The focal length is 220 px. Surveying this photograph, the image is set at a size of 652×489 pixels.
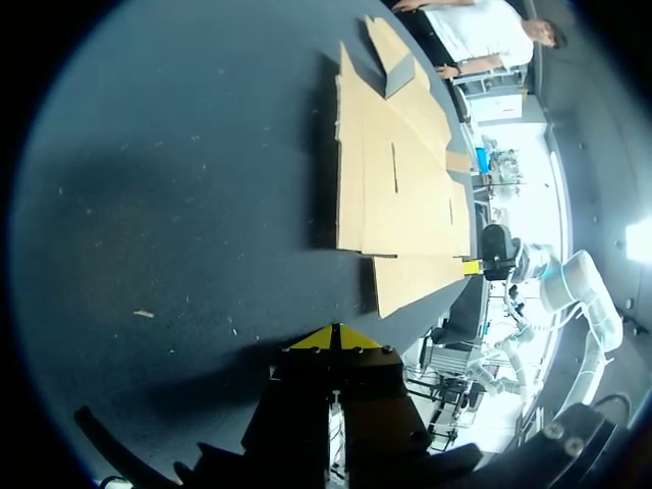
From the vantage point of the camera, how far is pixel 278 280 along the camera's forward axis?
0.084m

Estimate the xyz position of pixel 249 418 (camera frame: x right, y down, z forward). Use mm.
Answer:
(-38, 73, 67)

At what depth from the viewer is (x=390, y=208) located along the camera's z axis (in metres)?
0.149

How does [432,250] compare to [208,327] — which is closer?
[208,327]

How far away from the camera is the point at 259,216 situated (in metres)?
0.077

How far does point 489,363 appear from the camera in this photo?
4.434ft

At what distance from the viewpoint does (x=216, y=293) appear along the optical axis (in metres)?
0.064

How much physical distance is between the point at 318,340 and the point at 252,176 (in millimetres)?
73

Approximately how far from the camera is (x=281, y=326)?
0.275ft

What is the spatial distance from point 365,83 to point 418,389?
2519 mm

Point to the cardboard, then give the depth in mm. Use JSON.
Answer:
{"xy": [397, 183], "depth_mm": 160}

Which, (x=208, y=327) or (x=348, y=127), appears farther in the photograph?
(x=348, y=127)

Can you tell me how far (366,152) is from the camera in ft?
0.413

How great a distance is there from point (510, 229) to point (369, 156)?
4.604 m

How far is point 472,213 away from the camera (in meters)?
0.564

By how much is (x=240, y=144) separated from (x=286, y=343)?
8.4 centimetres

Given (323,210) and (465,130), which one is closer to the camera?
(323,210)

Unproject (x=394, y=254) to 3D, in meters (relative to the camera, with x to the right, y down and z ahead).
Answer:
(0.043, 0.002, 0.153)
